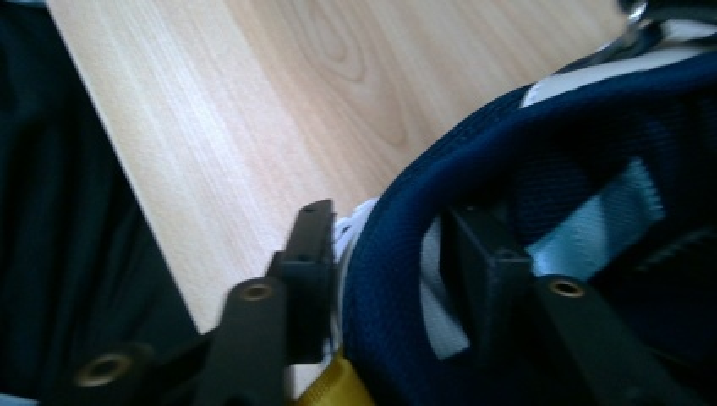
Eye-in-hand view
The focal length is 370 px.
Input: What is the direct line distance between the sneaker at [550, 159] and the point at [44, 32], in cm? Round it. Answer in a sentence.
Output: The distance separating the sneaker at [550, 159] and the point at [44, 32] is roughly 31 cm.
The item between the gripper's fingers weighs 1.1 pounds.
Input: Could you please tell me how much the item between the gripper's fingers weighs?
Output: It weighs 1.1 pounds.
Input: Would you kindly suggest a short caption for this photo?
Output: A gripper takes hold of a padded navy edge above a pale wooden surface.
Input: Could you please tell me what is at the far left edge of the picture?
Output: It appears to be a piece of black fabric.
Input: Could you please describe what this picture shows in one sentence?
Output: A black two-fingered gripper is closing around the padded navy rim of what looks like a shoe, with a light wood-grain surface behind it.
